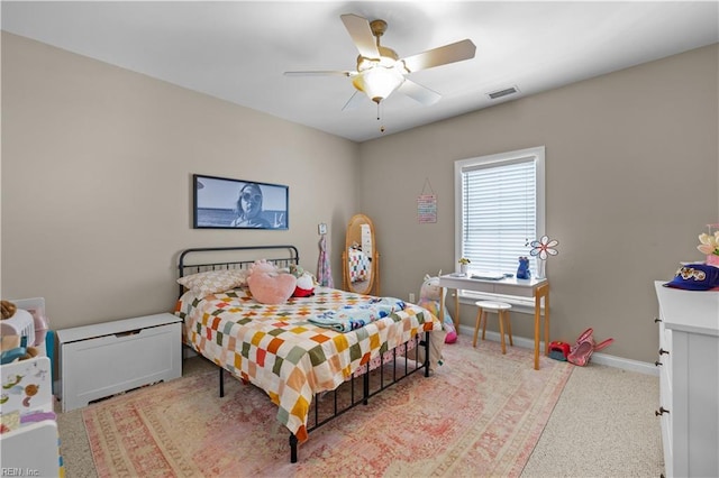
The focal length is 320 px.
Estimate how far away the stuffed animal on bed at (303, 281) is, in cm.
336.1
